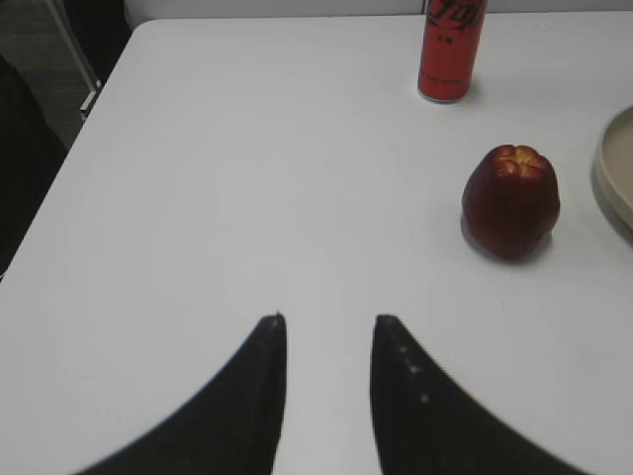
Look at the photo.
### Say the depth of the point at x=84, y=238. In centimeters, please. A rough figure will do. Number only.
40

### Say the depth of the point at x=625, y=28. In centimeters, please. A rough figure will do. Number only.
60

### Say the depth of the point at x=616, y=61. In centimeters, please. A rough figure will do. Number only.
55

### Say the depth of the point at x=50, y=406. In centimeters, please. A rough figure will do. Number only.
32

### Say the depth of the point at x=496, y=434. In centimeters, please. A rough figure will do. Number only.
7

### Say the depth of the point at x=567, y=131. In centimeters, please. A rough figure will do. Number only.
48

